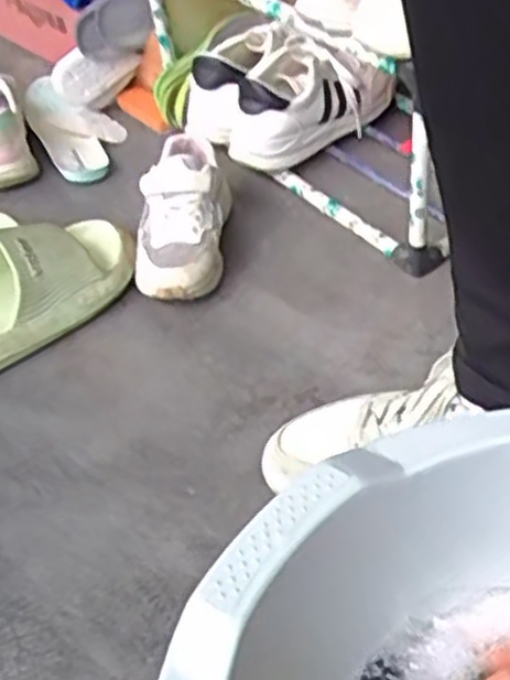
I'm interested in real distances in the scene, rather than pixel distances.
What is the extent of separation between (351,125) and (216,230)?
247 mm

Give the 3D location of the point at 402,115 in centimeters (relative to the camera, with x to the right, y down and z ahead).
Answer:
(17.0, -25.7, 97.1)

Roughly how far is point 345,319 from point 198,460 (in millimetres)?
194

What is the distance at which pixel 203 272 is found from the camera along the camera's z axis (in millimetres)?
761

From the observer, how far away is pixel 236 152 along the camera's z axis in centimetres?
90.8

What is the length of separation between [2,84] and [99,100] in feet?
0.400

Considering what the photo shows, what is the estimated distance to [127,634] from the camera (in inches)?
21.19

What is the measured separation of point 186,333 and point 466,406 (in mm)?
304

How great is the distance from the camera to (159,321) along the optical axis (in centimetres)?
77.0

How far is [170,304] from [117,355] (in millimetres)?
75

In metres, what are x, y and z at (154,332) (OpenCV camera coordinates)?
(-0.088, -0.006, 0.757)

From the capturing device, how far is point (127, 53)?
3.344 feet

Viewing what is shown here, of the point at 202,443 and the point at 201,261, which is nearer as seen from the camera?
the point at 202,443

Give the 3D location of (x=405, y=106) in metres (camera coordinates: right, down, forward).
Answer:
(0.176, -0.269, 0.980)

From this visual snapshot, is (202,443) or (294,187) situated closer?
(202,443)

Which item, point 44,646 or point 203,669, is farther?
point 44,646

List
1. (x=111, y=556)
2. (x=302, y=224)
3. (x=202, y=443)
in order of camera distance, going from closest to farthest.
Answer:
(x=111, y=556), (x=202, y=443), (x=302, y=224)

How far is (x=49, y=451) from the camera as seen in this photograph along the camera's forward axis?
0.668 m

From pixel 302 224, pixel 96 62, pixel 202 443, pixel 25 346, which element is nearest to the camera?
pixel 202 443

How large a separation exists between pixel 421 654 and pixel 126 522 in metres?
0.251

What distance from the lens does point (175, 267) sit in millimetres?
751

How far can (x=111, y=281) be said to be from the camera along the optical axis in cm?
77.8

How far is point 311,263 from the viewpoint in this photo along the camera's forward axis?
0.823 m
